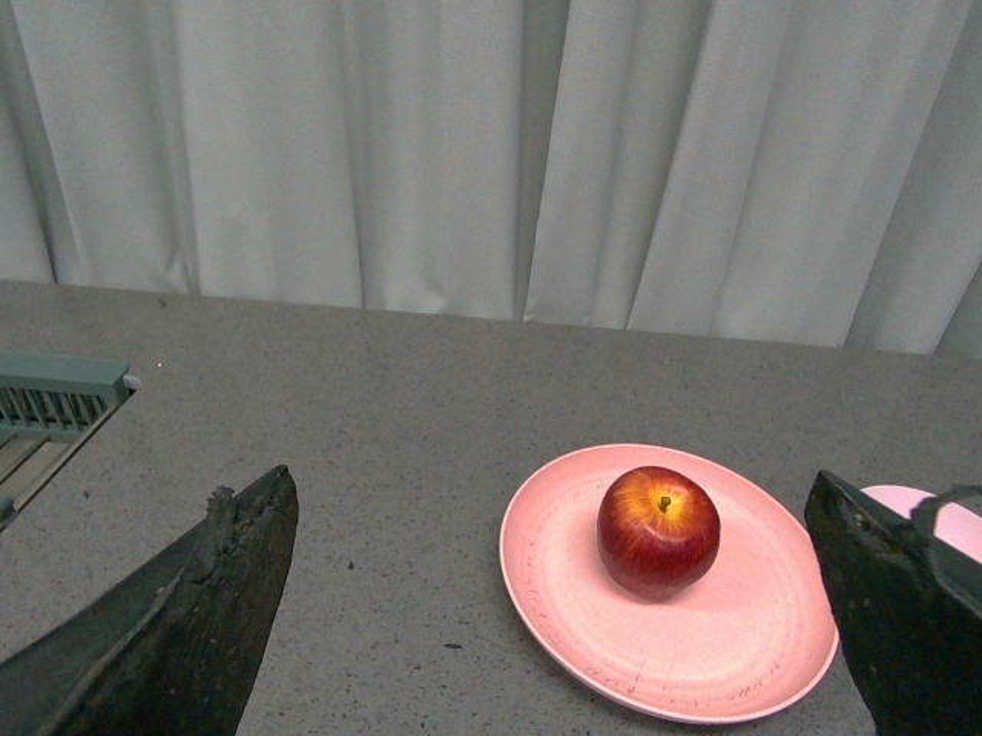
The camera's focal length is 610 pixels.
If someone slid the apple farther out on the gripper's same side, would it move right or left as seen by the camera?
right
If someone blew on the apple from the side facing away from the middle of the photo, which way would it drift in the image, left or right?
left
